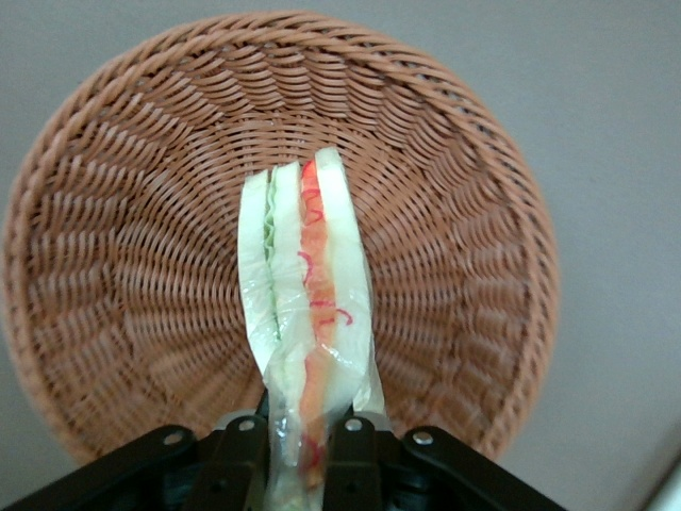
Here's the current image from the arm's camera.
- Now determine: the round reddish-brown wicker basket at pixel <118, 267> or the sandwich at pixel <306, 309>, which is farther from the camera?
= round reddish-brown wicker basket
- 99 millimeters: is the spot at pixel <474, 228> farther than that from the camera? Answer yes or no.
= yes
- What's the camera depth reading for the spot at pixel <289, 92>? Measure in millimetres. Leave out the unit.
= 225
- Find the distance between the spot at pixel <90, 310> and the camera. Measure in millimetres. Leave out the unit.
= 249
